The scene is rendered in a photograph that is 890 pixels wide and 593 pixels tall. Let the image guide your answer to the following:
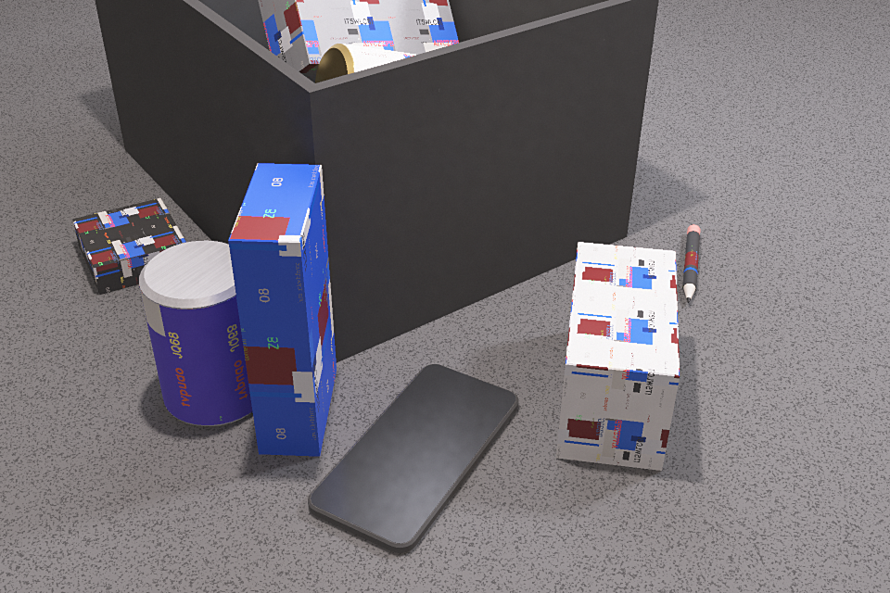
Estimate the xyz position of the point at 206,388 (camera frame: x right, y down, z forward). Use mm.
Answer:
(-159, 61, 687)

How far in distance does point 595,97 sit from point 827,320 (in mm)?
253

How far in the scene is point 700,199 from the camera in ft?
3.14

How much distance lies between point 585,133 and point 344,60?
7.97 inches

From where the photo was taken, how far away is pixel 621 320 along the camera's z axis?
676 mm

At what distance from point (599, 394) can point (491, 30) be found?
430mm

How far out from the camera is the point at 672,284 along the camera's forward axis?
70.8 cm

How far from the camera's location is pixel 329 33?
34.87 inches

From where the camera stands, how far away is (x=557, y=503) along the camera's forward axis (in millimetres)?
659

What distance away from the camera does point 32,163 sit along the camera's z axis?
39.47 inches

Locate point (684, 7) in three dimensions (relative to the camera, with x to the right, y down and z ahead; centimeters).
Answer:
(31.0, -37.3, 133.8)

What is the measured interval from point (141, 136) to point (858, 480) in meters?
0.68

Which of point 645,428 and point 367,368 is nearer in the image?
point 645,428

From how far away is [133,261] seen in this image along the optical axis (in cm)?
83.1

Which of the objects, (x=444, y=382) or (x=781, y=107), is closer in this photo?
(x=444, y=382)

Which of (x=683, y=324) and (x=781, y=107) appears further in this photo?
(x=781, y=107)

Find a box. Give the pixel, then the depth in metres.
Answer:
(124, 242), 0.845 metres

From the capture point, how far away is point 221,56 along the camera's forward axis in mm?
732
